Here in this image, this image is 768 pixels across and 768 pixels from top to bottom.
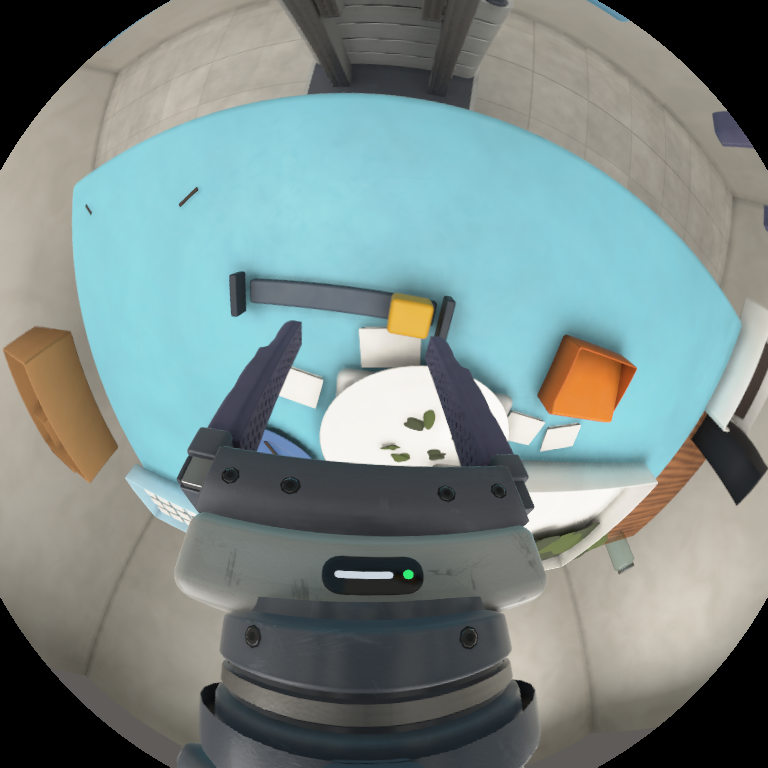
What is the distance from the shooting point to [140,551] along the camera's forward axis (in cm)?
139.3

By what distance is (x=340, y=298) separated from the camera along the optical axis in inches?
12.85

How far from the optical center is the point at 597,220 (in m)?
0.240

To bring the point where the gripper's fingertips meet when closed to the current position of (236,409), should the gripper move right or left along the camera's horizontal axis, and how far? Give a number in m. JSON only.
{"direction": "left", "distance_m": 0.041}

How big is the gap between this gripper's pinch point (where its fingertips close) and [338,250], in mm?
204

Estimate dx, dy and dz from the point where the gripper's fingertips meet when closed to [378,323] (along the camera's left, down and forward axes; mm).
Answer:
(-4, -55, 190)

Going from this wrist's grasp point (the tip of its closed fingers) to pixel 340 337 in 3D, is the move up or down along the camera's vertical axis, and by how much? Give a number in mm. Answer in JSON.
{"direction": "up", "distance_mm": 38}

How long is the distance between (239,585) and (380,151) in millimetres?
375

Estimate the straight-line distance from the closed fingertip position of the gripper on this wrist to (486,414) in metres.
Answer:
0.091

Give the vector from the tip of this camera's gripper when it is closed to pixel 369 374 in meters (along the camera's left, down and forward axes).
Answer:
(0.009, 0.015, 0.214)

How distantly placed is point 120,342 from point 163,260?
273 mm

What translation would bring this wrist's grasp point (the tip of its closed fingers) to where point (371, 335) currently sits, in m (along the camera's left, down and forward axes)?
(0.005, -0.038, 0.192)

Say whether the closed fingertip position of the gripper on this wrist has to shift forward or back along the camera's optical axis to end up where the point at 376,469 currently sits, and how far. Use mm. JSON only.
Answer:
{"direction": "back", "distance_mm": 103}

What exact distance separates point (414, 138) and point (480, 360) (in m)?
0.322

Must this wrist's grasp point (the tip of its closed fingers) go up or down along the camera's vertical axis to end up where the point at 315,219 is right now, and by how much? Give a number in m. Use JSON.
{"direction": "up", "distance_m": 0.180}

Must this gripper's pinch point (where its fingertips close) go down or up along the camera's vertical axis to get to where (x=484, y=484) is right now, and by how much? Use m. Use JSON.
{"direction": "down", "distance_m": 0.055}

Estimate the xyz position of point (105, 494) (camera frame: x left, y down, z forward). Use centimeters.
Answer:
(233.3, 92.5, 117.8)

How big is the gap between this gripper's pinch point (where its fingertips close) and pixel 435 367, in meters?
0.048

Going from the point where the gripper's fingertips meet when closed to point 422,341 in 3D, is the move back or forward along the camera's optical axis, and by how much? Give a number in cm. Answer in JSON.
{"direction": "forward", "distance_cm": 20.1}

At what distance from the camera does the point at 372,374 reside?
35.3cm
